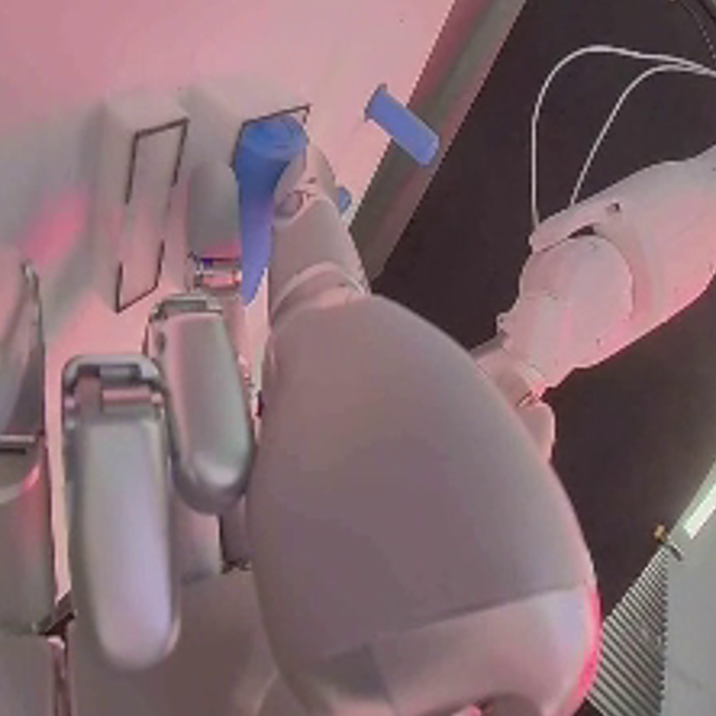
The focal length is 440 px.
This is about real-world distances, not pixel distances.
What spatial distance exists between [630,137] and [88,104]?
75.9 centimetres

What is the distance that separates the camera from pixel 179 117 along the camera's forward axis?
0.326ft

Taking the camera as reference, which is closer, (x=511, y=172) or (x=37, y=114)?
(x=37, y=114)

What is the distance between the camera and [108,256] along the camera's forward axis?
110 millimetres

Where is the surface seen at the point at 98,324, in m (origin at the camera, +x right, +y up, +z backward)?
(-0.090, 0.008, -0.134)

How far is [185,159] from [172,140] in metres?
0.010

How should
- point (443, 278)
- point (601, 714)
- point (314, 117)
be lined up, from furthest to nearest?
point (601, 714) → point (443, 278) → point (314, 117)

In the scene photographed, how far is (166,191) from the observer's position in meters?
0.111

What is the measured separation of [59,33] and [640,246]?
0.400 m

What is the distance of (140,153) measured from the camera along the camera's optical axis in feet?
0.306

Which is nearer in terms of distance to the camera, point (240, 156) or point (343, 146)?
point (240, 156)

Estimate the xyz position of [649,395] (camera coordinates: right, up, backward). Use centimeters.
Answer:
(71.9, -8.4, -95.8)

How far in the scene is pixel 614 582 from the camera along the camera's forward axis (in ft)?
3.453

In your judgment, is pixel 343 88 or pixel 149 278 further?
pixel 343 88

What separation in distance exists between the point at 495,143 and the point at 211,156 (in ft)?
2.295

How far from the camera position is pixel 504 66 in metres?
0.626

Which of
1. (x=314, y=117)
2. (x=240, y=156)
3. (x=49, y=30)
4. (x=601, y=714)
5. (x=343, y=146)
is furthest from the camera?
(x=601, y=714)

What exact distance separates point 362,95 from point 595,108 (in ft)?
1.894

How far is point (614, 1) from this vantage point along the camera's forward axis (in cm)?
51.8

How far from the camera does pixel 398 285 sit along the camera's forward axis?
0.979 metres

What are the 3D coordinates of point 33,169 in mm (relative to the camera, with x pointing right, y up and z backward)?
(-73, 34, -77)

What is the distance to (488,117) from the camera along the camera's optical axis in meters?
0.676

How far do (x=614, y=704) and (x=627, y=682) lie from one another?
0.414 feet
